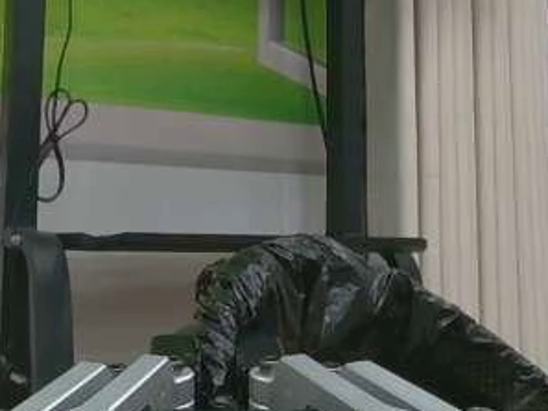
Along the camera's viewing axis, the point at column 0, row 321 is 81.3 centimeters out.
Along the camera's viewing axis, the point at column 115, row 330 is 103.5 centimeters out.
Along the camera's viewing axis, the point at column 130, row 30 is 106.3 centimeters out.
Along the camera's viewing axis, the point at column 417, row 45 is 122.4 centimeters out.
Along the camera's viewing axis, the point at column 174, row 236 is 75.7 centimeters out.
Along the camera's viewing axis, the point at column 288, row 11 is 123.3 centimeters out.
